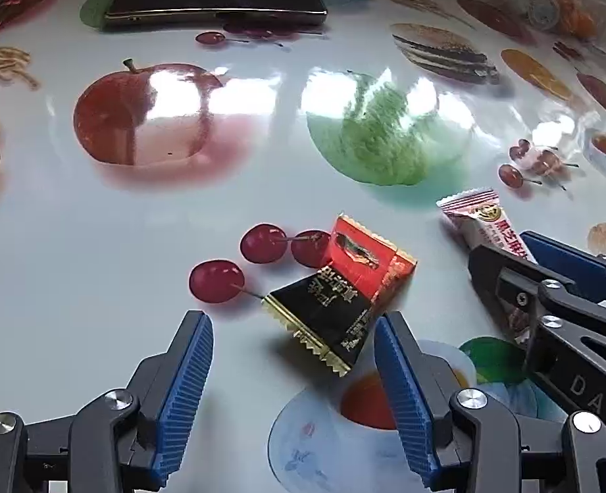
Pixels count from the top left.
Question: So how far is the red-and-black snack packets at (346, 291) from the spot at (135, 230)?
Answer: 3.4 inches

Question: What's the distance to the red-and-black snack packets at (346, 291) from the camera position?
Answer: 5.6 inches

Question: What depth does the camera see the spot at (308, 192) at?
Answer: 7.0 inches

